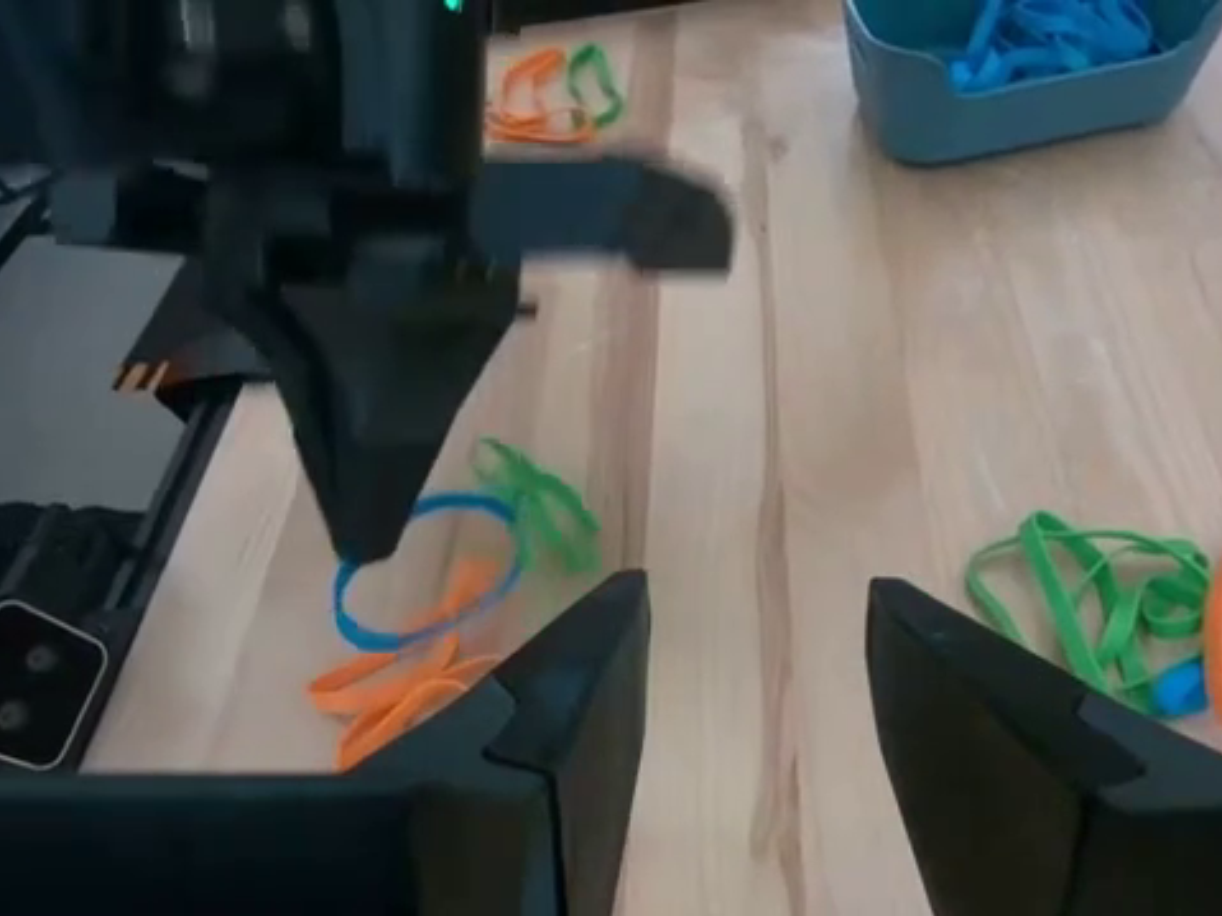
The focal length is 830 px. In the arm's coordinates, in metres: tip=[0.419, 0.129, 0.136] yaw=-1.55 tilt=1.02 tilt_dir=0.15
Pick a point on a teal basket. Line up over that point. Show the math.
Teal basket: at (934, 126)
Spot straight below the gripper: (839, 844)
Gap right in the picture ≈ 0.072 m
Gap up in the picture ≈ 0.272 m
Picture right, in the arm's axes = (cos(yaw), sin(yaw)) = (cos(-1.55), sin(-1.55)) = (0.021, -1.000)
Picture up, in the arm's axes = (-sin(yaw), cos(yaw)) = (1.000, 0.021)
Move = gap right × picture right + gap up × picture up = 0.072 × (0.021, -1.000) + 0.272 × (1.000, 0.021) = (0.274, -0.066) m
Goal = tip + move = (0.419, 0.129) + (0.274, -0.066) = (0.693, 0.063) m
Length of the move = √(0.274² + (-0.066)²) = 0.282 m
Lined up before moving (within 0.02 m)? 0.282 ≥ 0.02, so no
